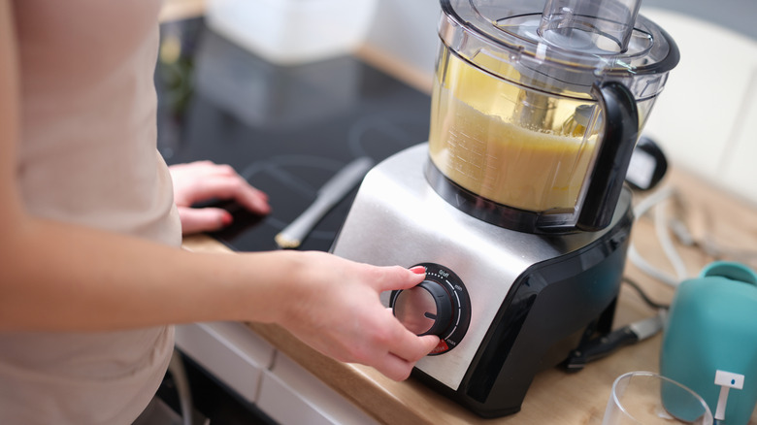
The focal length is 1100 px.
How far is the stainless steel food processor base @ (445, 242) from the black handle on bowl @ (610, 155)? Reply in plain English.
Around 0.2 meters, point to point.
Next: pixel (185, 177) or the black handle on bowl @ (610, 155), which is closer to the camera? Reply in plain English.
Pretty sure it's the black handle on bowl @ (610, 155).
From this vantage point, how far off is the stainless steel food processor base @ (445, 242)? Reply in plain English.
Maybe 1.2 meters.
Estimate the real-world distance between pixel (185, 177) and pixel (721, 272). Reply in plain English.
It comes to 0.7 meters.
